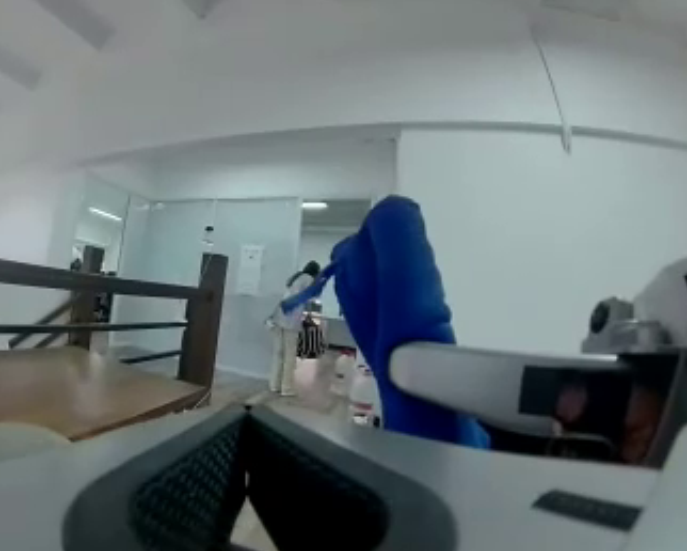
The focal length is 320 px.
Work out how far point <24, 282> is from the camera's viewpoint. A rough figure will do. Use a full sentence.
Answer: In camera coordinates, point <24, 282> has a depth of 0.72 m.
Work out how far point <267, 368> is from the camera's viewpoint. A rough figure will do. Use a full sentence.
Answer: In camera coordinates, point <267, 368> has a depth of 3.89 m.
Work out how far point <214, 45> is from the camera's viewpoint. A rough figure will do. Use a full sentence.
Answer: In camera coordinates, point <214, 45> has a depth of 2.19 m.
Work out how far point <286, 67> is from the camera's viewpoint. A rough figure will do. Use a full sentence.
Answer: In camera coordinates, point <286, 67> has a depth of 2.08 m.
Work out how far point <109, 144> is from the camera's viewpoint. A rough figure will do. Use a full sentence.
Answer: In camera coordinates, point <109, 144> has a depth of 2.25 m.
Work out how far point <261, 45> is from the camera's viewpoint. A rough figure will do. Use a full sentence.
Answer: In camera coordinates, point <261, 45> has a depth of 2.13 m.
